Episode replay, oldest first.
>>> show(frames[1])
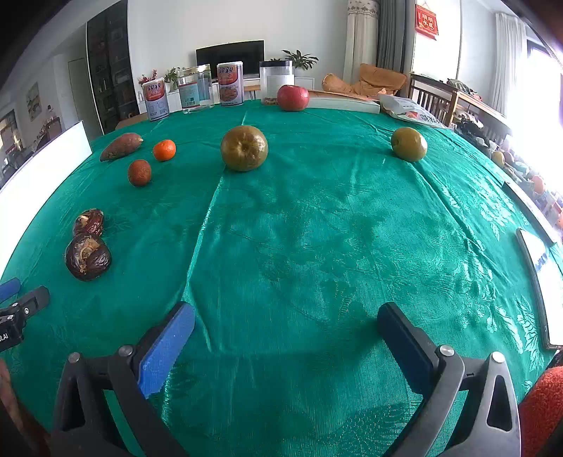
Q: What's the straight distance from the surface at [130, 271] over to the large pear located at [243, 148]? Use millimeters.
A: 147 mm
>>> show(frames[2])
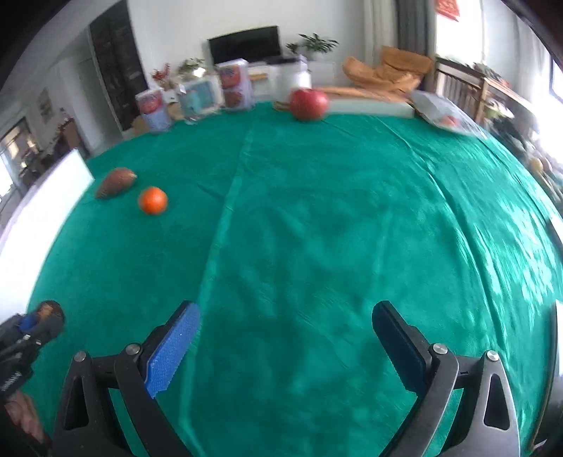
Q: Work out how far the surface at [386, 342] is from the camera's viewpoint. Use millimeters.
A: 90 mm
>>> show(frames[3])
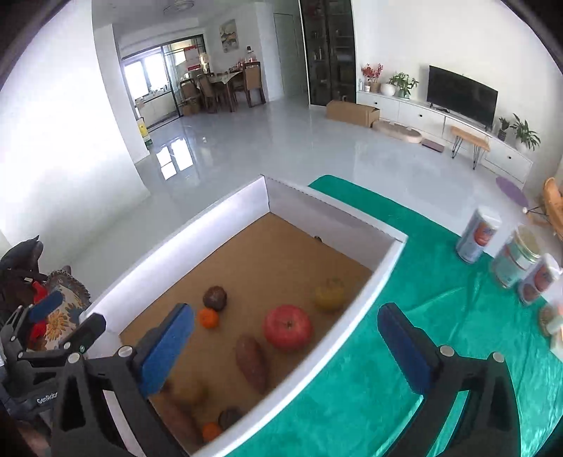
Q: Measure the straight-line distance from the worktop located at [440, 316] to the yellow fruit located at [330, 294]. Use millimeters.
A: 204 mm
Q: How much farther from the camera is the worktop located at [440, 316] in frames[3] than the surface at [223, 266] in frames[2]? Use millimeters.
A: 117 mm
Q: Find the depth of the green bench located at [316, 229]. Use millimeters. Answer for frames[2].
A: 179 mm
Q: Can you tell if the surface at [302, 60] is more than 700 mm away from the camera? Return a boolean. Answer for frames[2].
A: False
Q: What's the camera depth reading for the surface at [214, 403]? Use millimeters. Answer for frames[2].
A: 102 mm
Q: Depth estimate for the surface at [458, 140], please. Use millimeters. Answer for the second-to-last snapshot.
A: 283 mm
